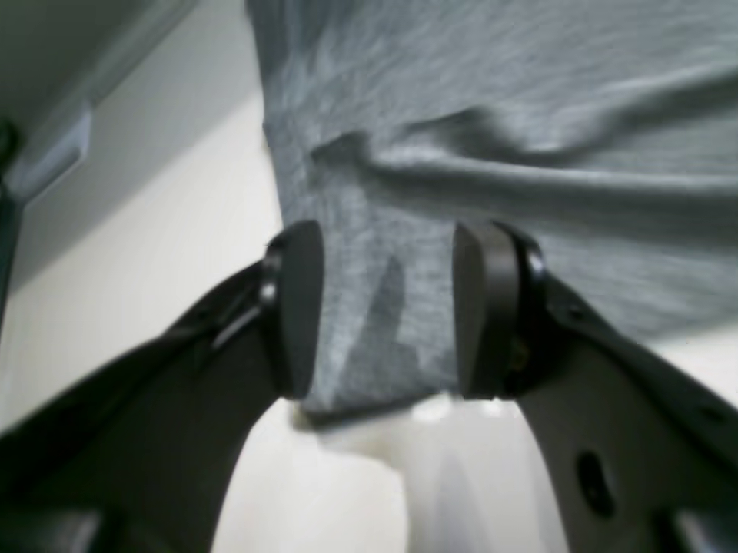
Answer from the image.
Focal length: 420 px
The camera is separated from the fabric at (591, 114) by 6 in.
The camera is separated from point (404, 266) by 8 in.
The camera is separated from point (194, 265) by 12 in.
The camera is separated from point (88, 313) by 15 in.
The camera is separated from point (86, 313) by 15 in.
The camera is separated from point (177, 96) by 15 in.
